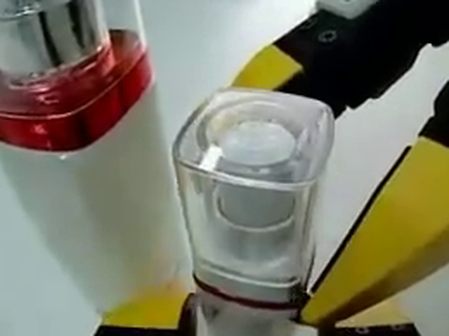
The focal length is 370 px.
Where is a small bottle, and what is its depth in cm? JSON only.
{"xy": [253, 148], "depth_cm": 6.8}
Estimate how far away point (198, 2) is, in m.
0.54
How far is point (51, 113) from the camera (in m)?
0.07
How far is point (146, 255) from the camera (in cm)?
9.7
